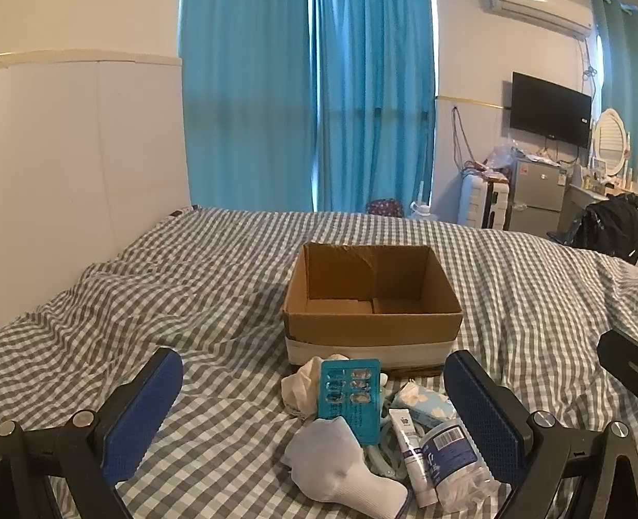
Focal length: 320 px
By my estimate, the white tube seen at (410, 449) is 0.268 m from the camera.
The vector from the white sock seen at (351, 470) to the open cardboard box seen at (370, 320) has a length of 0.167 m.
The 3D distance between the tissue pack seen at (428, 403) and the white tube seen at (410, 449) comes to 0.067 m.
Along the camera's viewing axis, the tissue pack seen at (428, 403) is 0.319 m out.
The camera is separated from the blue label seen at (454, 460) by 0.233 m.
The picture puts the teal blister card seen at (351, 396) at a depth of 0.316 m.
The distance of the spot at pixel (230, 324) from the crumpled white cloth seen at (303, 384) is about 0.176 m.
